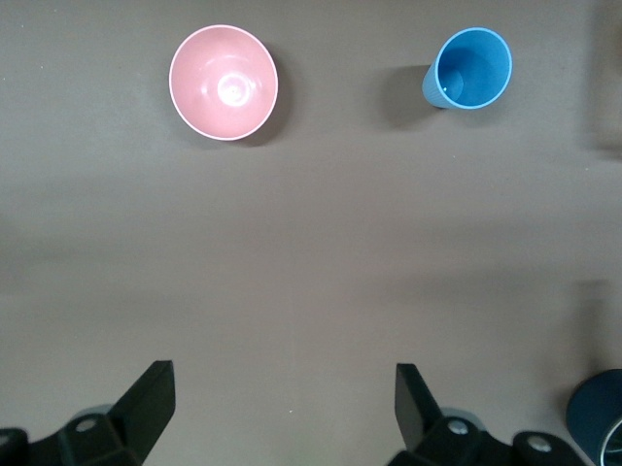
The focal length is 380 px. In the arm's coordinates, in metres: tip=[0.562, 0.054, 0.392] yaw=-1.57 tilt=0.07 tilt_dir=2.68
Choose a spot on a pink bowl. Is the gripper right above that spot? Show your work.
Pink bowl: pixel (224, 82)
Going straight down, the gripper lands at: (312, 226)
Gap right in the image: about -0.117 m
Gap up in the image: about 0.200 m
Image right, in the arm's axes = (cos(yaw), sin(yaw)) = (cos(-1.57), sin(-1.57)) = (0.001, -1.000)
Image up, in the arm's axes = (-sin(yaw), cos(yaw)) = (1.000, 0.001)
Move = gap right * image right + gap up * image up = -0.117 * (0.001, -1.000) + 0.200 * (1.000, 0.001) = (0.200, 0.117) m
New position = tip + move = (0.562, 0.054) + (0.200, 0.117) = (0.762, 0.171) m
Distance to move = sqrt(0.200^2 + 0.117^2) = 0.232 m
Lined up (within 0.02 m)? 0.232 >= 0.02, so no
